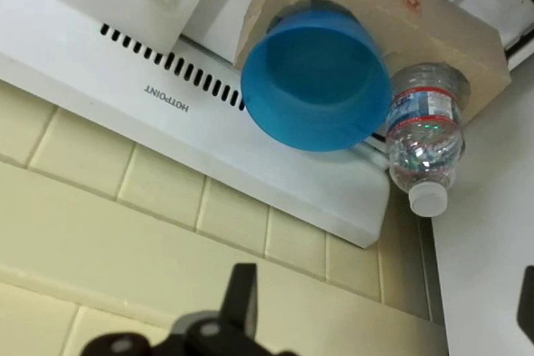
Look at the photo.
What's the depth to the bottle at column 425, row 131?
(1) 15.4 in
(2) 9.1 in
1
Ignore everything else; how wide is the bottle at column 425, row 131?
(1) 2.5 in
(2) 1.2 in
1
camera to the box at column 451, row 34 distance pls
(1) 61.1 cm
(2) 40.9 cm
2
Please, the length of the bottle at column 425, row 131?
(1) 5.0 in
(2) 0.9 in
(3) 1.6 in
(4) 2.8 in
1
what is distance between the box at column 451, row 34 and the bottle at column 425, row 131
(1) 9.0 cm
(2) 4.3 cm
1
